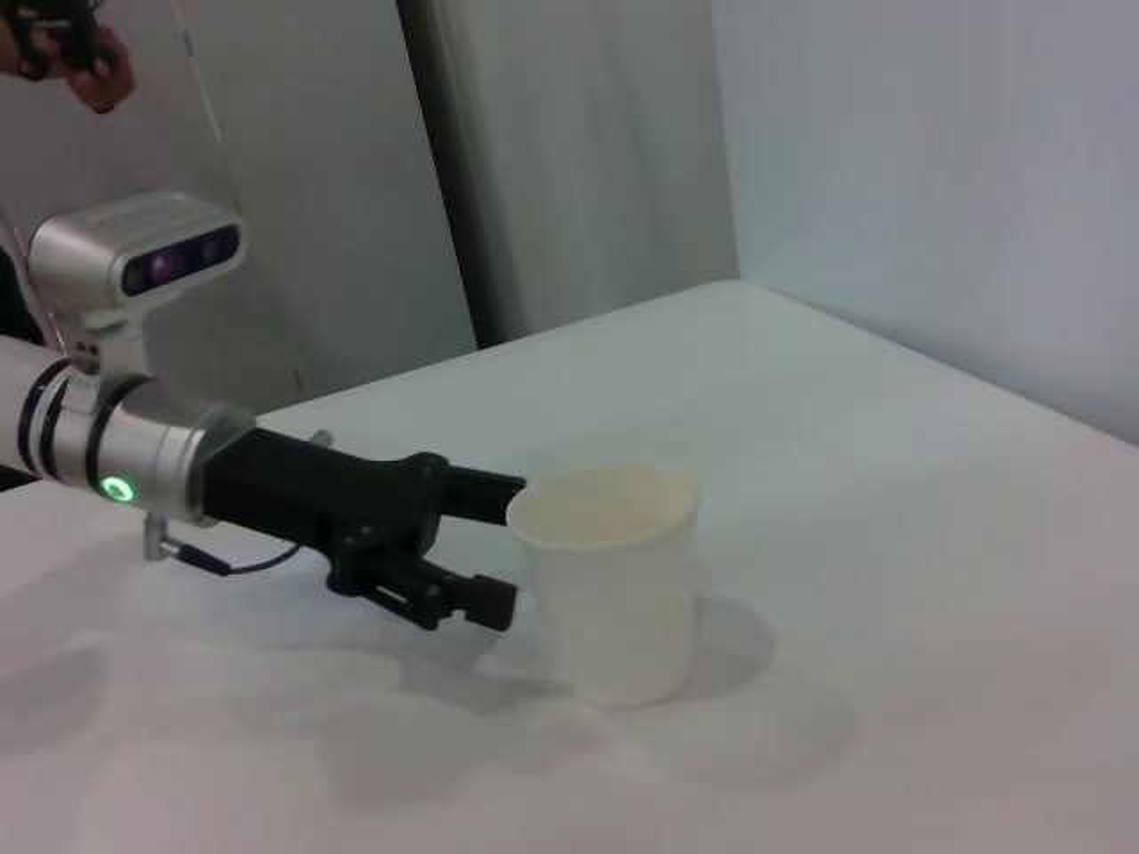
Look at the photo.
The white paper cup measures 0.064 m across.
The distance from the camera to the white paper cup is 0.412 m.
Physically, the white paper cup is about 0.096 m in length.
